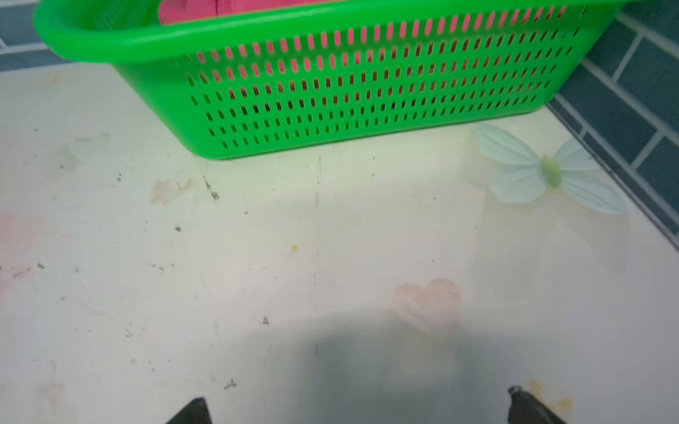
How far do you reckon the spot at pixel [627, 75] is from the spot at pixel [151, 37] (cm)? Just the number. 31.2
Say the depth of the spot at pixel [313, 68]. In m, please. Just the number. 0.187
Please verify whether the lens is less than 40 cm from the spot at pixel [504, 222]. Yep
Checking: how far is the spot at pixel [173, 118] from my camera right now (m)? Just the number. 0.200
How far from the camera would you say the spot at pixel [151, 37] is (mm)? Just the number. 153
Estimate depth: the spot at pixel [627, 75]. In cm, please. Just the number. 22.4
